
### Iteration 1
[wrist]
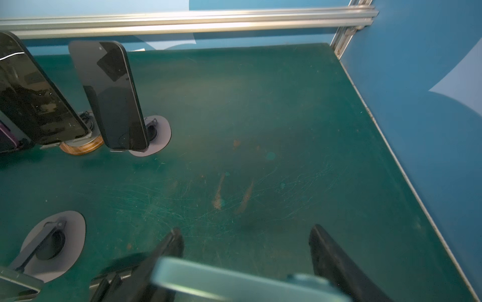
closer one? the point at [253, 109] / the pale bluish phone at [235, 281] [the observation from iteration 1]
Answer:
pale bluish phone at [235, 281]
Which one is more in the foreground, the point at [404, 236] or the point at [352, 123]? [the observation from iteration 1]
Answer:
point at [404, 236]

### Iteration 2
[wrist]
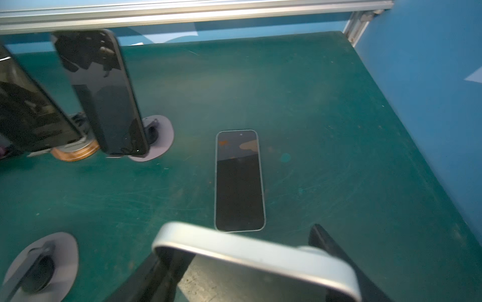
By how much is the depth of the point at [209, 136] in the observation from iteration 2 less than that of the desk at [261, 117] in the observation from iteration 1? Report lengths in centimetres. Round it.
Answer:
6
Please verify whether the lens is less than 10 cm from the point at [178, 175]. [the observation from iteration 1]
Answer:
Nope

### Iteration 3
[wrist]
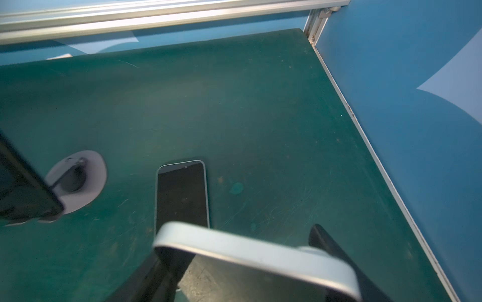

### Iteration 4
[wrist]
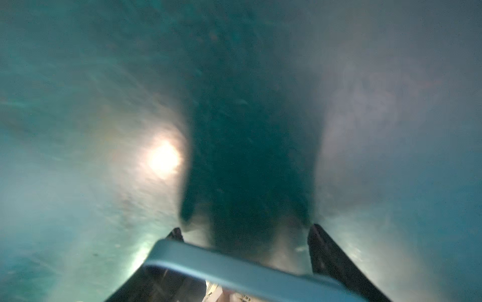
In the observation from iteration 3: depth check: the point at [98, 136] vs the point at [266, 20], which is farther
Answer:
point at [266, 20]
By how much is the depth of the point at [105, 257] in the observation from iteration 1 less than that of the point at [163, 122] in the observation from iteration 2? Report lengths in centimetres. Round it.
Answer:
7
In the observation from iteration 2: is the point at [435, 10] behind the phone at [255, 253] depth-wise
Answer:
Yep
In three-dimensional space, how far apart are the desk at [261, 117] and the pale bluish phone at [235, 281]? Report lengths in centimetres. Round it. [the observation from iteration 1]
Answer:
32
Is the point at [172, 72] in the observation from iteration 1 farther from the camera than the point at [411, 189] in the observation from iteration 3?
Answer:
Yep
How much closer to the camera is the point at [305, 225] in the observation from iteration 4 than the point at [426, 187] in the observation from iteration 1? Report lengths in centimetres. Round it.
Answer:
21
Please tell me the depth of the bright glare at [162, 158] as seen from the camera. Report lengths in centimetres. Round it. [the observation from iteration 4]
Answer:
7
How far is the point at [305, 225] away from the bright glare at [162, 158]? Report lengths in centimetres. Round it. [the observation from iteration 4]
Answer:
8
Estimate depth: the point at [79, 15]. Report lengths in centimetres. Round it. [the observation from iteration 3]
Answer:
28
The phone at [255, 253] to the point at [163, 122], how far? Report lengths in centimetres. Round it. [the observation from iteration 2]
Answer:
31
